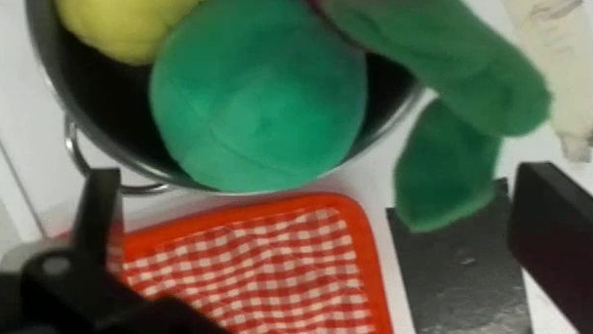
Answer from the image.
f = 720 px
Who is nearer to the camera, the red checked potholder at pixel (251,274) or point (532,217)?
point (532,217)
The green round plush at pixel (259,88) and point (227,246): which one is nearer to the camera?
the green round plush at pixel (259,88)
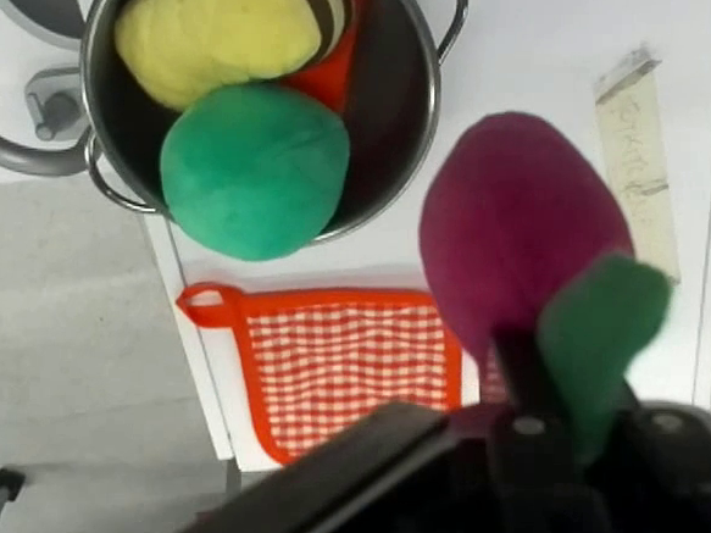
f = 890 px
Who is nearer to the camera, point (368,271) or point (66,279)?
point (368,271)
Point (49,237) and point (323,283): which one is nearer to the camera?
point (323,283)
